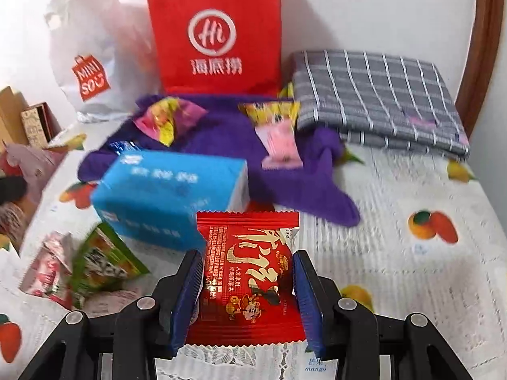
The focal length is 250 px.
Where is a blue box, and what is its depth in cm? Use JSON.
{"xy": [151, 194], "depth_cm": 22.2}
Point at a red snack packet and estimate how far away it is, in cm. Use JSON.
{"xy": [247, 301], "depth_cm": 9.8}
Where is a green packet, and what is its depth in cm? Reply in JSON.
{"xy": [104, 263], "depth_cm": 19.0}
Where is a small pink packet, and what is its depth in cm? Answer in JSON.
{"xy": [48, 275], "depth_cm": 19.2}
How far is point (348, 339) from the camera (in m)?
0.061
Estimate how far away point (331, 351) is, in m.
0.061
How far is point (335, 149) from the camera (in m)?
0.298
